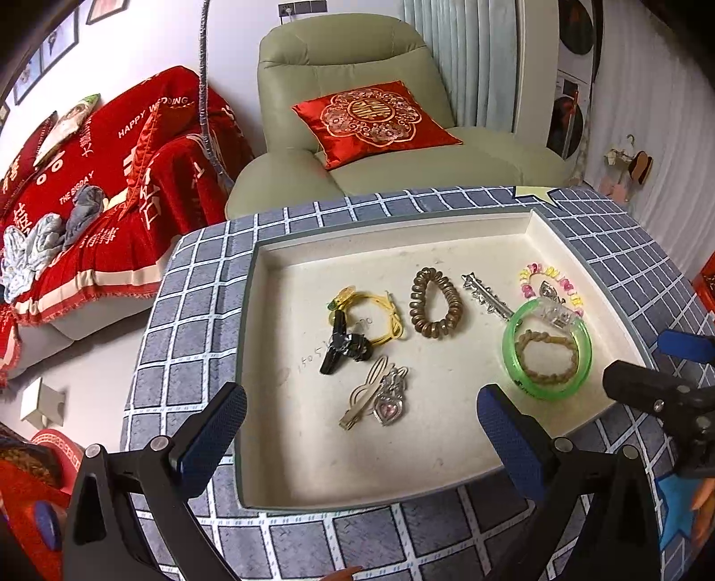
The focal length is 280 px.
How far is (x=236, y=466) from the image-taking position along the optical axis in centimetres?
11.2

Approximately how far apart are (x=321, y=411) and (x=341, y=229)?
5.94 inches

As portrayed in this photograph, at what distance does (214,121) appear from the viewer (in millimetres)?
842

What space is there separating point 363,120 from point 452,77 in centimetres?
64.4

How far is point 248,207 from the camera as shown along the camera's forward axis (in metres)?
0.48

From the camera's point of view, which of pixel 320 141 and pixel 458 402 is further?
pixel 320 141

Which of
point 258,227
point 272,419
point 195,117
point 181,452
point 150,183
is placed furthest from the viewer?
point 195,117

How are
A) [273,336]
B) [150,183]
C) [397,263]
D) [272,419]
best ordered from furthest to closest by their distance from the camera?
[150,183] > [397,263] > [273,336] > [272,419]

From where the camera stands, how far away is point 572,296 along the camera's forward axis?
0.660 ft

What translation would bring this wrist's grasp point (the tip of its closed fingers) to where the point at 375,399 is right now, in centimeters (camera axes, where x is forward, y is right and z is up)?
(3.3, 0.9, -2.3)

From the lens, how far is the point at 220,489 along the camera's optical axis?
5.15 inches

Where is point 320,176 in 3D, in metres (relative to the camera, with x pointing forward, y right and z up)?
(0.580, -0.092, 0.297)

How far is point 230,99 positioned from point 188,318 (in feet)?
4.57

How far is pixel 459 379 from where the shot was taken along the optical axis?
0.17 metres

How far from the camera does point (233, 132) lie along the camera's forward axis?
0.97m

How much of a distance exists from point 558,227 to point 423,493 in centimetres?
34.3

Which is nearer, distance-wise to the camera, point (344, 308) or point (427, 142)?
point (344, 308)

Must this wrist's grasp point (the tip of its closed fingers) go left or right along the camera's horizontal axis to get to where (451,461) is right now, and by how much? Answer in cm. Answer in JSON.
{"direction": "right", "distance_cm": 5.3}

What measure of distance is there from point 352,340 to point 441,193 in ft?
0.85

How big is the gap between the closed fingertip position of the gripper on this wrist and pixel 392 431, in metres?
0.05

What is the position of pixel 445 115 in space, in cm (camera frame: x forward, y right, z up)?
(93.1, 36.1, 80.6)

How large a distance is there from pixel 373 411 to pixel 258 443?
0.240ft

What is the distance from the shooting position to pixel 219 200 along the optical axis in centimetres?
62.3

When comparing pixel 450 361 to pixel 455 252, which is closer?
pixel 450 361

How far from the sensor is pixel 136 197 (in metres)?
0.62

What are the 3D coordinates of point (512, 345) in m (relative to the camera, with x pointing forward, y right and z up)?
(0.162, 0.100, -0.026)

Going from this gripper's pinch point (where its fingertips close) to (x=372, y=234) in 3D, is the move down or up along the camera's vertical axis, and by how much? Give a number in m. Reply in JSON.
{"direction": "up", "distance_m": 0.099}
